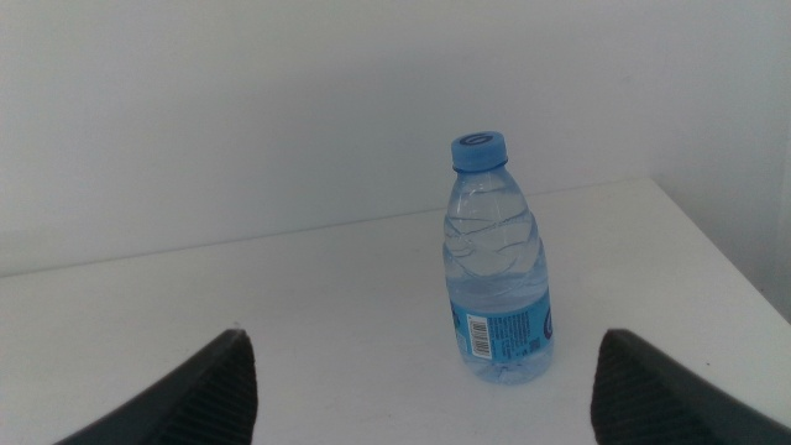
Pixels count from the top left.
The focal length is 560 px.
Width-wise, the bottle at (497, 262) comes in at 6.1 cm.
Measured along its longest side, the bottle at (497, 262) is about 16.4 cm.
